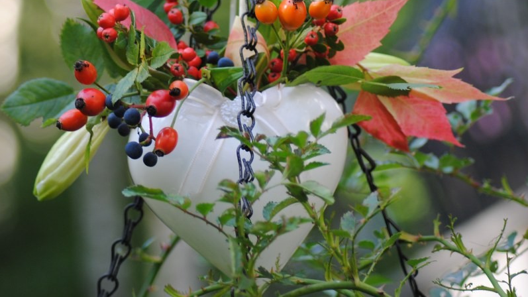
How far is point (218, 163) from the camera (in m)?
1.545
